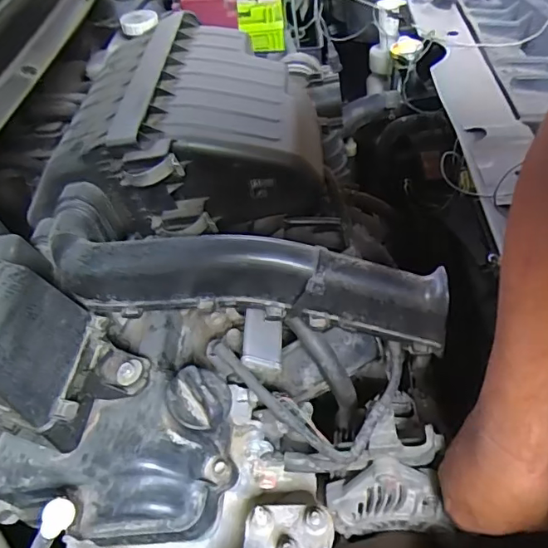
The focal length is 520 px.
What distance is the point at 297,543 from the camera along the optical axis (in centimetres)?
39.3

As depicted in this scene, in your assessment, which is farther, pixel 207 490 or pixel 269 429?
pixel 269 429

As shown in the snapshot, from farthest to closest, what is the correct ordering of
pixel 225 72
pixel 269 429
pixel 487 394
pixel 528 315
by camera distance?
pixel 225 72 → pixel 269 429 → pixel 487 394 → pixel 528 315

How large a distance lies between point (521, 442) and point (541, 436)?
0.013 metres

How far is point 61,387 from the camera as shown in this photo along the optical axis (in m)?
0.345

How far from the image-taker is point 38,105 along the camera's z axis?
2.053ft

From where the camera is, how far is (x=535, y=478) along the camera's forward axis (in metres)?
0.328

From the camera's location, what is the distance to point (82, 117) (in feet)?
1.542

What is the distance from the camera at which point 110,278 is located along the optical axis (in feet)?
1.250

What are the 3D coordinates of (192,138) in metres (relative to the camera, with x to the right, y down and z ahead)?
(-0.066, -0.110, 0.417)

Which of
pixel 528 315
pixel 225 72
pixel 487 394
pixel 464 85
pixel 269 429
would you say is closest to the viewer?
pixel 528 315

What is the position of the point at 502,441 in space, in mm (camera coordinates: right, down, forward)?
(143, 105, 323)

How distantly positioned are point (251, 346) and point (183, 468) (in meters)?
0.111

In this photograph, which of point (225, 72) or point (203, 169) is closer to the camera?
point (203, 169)

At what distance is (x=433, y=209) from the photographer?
1.972 feet

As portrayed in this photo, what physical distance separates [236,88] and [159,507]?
1.171 feet

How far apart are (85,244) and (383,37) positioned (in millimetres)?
622

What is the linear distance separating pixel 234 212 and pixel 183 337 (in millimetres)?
120

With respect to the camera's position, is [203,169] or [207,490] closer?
[207,490]

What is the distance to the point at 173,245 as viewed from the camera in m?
0.376

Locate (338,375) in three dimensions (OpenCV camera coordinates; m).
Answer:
(0.053, 0.083, 0.421)

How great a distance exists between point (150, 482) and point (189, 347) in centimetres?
12.2

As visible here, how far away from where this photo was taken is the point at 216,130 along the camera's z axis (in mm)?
423
